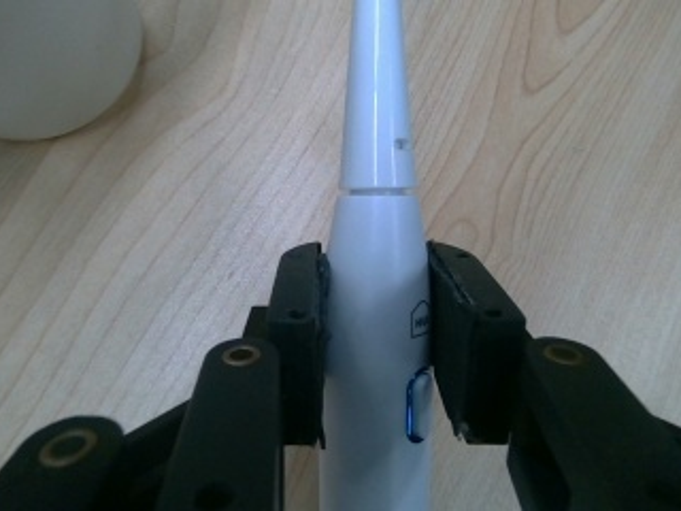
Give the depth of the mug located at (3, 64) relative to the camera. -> 10.8 cm
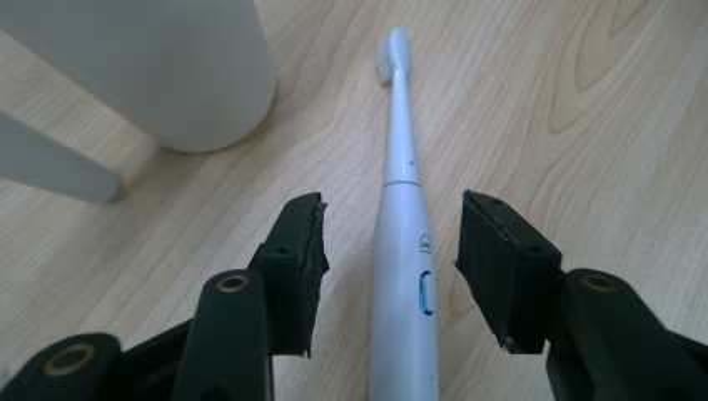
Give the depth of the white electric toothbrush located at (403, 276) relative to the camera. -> 13.3 cm
